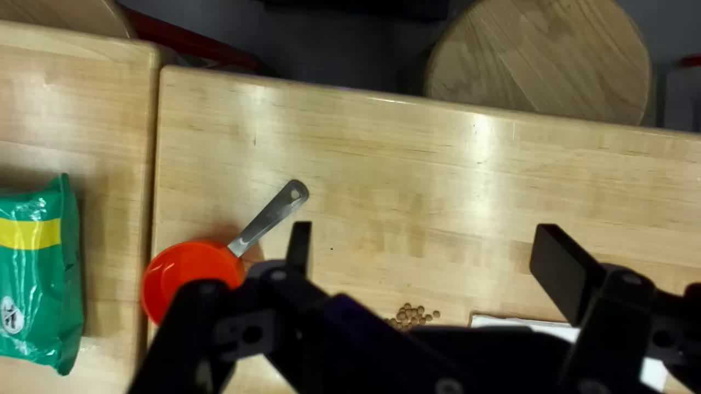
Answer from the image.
<question>Is the spot at pixel (365, 92) less than 8 inches from the camera? Return JSON.</question>
<answer>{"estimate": false}</answer>
<question>Out of the spot at pixel (307, 144) and the spot at pixel (409, 73), which is closer in? Return JSON.</question>
<answer>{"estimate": "spot at pixel (307, 144)"}</answer>
<question>Estimate how far from the lens the spot at pixel (496, 195) is. (in inches) Return JSON.</question>
<answer>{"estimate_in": 12.6}</answer>
<question>Depth reading at the spot at pixel (103, 350), in inches? Return JSON.</question>
<answer>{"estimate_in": 14.5}</answer>
<question>How do the spot at pixel (298, 262) and the spot at pixel (487, 223) compare, which is closer to the camera? Return JSON.</question>
<answer>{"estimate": "spot at pixel (298, 262)"}</answer>
<question>Based on this photo, what's the distance between the spot at pixel (496, 195) and the spot at pixel (487, 223), in inches? Return JSON.</question>
<answer>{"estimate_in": 0.9}</answer>
